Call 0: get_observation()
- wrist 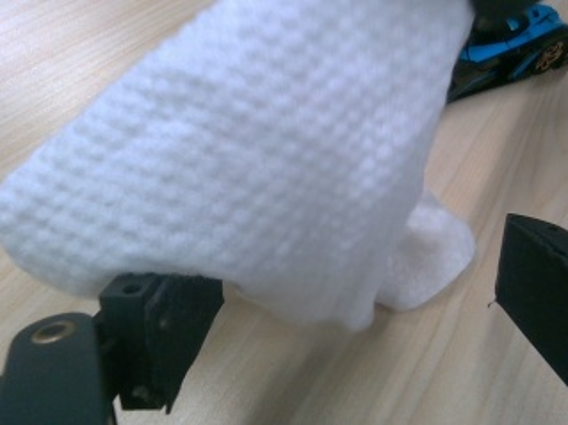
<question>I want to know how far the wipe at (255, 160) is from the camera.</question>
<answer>7.8 cm.</answer>
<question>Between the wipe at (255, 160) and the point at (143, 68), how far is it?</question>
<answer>2.6 cm.</answer>
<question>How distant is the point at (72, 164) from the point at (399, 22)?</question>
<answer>7.1 cm.</answer>
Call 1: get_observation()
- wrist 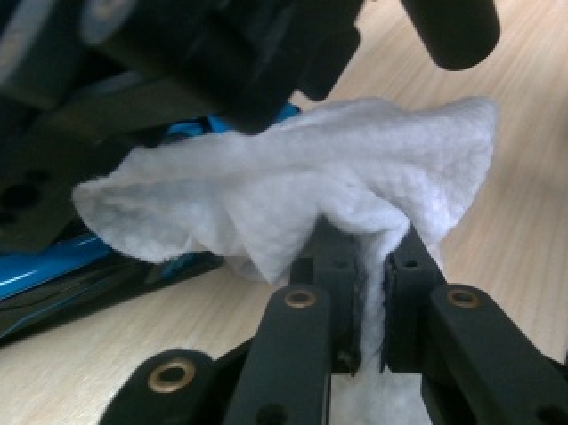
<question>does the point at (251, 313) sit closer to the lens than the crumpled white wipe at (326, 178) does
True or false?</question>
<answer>False.</answer>
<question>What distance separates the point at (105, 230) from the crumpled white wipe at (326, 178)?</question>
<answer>4.7 cm.</answer>
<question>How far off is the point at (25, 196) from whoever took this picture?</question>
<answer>6.5 cm.</answer>
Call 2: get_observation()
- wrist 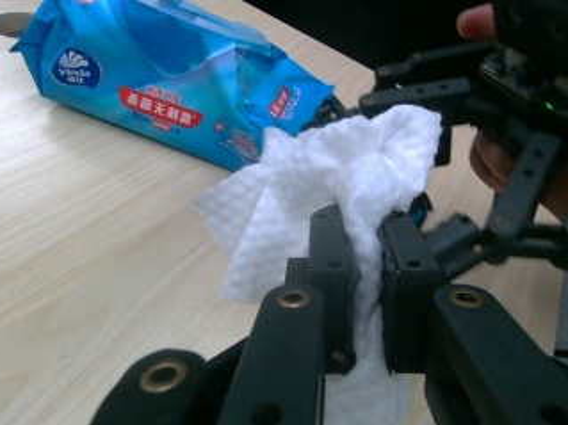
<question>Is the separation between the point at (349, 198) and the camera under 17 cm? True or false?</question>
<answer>True.</answer>
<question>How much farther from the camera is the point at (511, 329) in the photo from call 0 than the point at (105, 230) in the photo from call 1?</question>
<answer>4.3 cm.</answer>
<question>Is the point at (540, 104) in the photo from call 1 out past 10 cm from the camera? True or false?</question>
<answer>True.</answer>
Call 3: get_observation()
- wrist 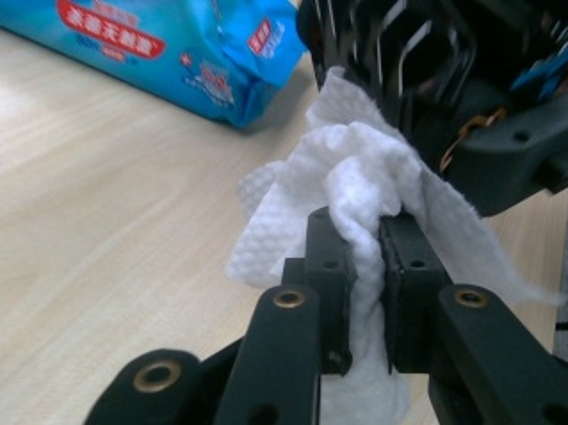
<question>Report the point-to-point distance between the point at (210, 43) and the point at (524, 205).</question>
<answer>25.9 cm.</answer>
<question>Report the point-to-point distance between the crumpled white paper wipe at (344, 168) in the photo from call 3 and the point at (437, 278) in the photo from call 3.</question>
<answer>3.8 cm.</answer>
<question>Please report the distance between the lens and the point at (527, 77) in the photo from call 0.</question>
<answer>19.8 cm.</answer>
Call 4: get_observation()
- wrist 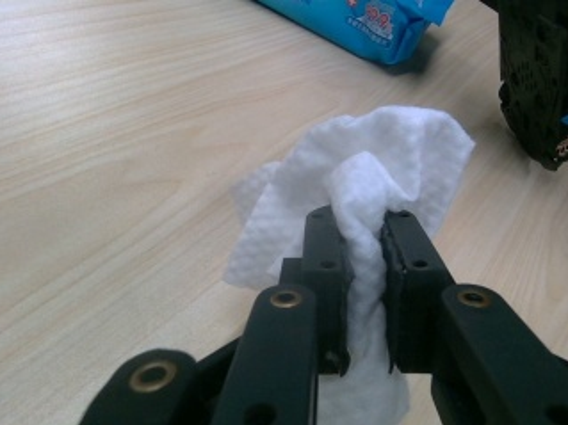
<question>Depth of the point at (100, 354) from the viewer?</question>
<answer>12.7 cm.</answer>
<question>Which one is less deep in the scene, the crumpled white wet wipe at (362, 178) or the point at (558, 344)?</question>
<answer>The crumpled white wet wipe at (362, 178).</answer>
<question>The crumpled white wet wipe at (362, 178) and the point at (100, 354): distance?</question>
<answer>9.9 cm.</answer>
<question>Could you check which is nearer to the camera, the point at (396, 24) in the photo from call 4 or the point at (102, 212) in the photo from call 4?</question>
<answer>The point at (102, 212) in the photo from call 4.</answer>
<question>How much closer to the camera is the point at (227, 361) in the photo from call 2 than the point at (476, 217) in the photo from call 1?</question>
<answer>5.8 cm.</answer>
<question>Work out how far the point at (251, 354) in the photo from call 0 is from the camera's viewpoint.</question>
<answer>12.5 cm.</answer>
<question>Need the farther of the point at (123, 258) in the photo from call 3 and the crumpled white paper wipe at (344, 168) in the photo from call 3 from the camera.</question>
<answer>The point at (123, 258) in the photo from call 3.</answer>
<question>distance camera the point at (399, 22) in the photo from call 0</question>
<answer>7.8 cm.</answer>
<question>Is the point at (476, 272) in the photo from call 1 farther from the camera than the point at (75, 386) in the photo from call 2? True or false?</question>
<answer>False.</answer>
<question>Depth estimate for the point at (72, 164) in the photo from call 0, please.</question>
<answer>7.5 cm.</answer>
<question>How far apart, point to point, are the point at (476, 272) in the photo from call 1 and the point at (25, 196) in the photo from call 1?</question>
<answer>11.4 cm.</answer>
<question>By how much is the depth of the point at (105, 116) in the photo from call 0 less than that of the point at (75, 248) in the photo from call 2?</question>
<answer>15.8 cm.</answer>
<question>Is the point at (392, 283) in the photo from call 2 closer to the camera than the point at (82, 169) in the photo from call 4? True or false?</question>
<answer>True.</answer>
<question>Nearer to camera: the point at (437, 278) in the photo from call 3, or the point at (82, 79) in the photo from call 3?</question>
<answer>The point at (437, 278) in the photo from call 3.</answer>
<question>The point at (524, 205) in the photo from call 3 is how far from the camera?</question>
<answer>29.1 cm.</answer>
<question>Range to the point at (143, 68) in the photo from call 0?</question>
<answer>7.4 cm.</answer>
